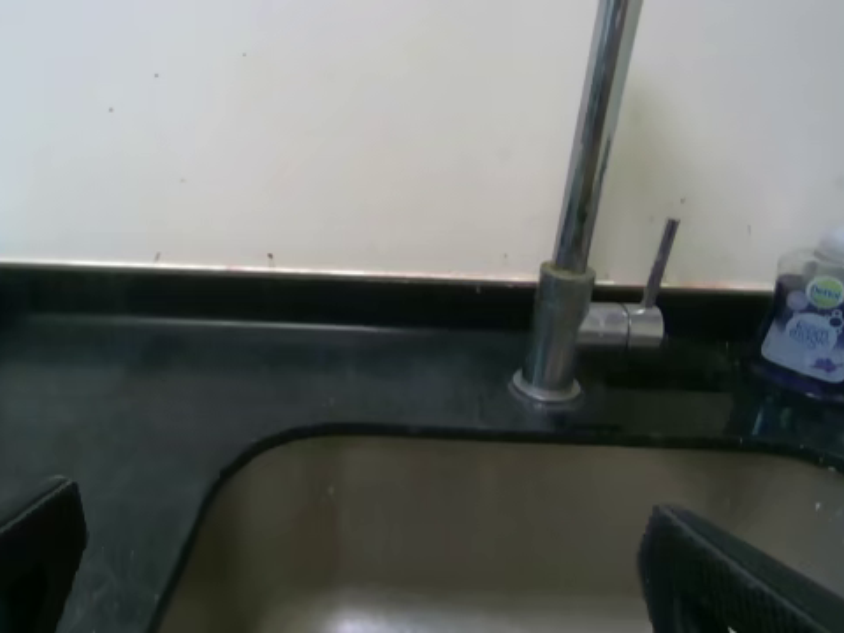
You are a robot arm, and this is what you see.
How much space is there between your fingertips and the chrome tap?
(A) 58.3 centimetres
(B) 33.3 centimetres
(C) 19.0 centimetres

(B) 33.3 centimetres

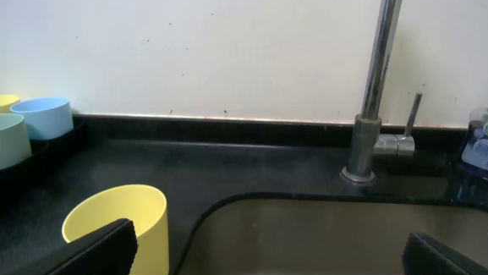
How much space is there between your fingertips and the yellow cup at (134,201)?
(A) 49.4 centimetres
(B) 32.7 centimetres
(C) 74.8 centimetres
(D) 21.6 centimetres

(D) 21.6 centimetres

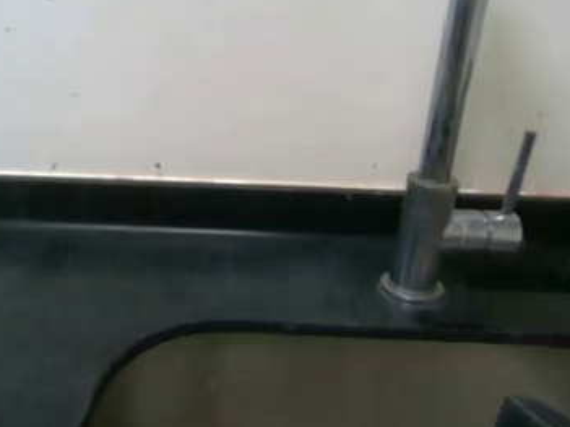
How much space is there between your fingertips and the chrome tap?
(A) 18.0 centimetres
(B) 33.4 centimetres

(B) 33.4 centimetres

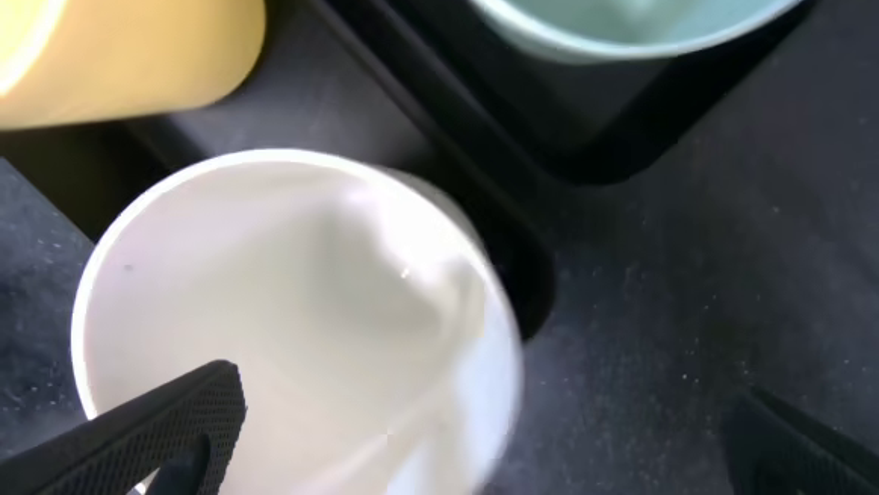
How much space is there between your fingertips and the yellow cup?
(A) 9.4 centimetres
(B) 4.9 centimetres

(A) 9.4 centimetres

